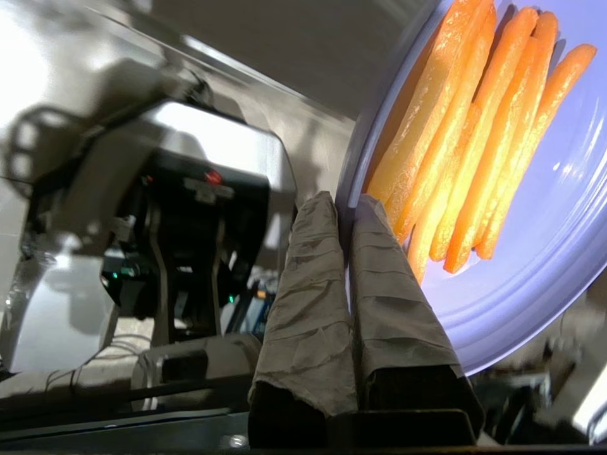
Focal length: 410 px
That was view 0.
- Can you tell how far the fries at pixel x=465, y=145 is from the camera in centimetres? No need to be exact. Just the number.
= 15
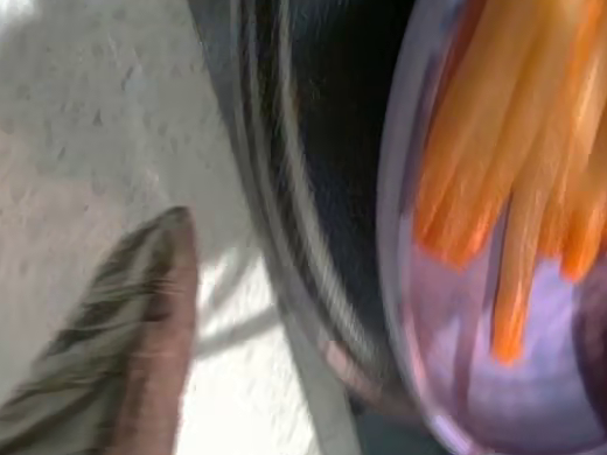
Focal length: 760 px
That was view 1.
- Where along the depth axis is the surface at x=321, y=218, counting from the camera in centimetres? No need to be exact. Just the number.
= 15
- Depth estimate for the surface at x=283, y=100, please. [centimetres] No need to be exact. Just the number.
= 14
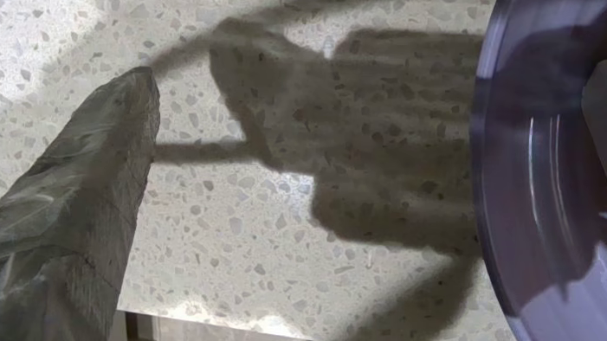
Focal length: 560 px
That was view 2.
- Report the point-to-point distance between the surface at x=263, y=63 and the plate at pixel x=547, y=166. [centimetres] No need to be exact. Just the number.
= 7
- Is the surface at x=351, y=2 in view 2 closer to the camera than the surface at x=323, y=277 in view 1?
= yes
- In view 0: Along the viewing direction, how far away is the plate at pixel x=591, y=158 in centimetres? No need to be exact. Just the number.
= 20
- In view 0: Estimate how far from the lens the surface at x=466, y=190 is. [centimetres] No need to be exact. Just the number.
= 16
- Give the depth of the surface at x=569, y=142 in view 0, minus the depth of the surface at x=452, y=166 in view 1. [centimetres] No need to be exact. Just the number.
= 5
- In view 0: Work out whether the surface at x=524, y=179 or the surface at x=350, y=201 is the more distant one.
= surface at x=524, y=179
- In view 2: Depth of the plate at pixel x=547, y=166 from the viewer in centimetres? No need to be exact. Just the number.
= 13
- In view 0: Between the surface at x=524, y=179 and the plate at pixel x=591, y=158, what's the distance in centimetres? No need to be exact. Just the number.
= 4
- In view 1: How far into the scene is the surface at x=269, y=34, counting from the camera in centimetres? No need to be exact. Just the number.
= 13
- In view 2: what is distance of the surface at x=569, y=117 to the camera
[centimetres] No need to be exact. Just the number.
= 13
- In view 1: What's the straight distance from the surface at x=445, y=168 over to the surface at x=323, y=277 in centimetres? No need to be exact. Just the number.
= 3
